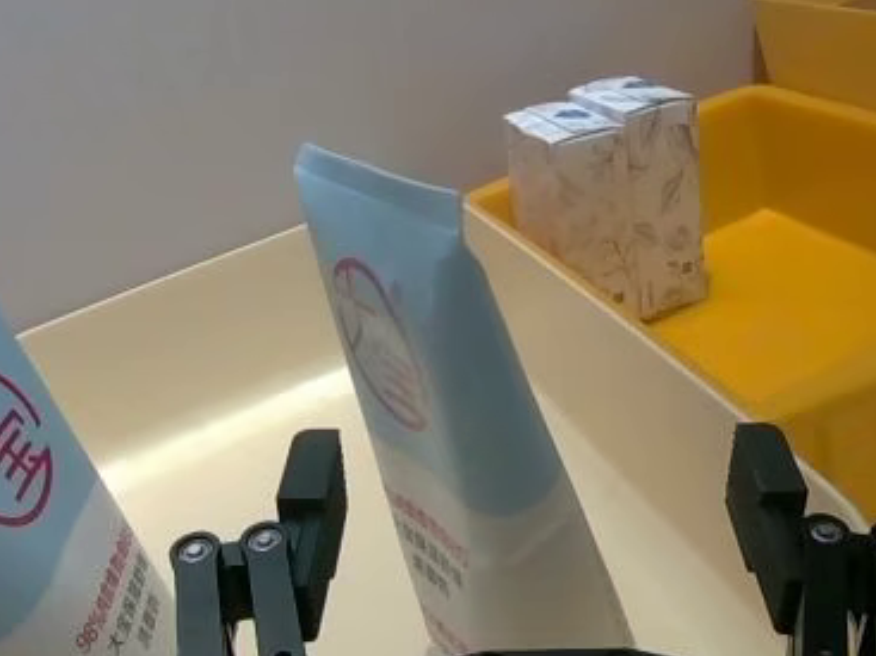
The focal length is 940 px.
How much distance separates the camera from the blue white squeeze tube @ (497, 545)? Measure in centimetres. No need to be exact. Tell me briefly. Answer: Approximately 18 centimeters.
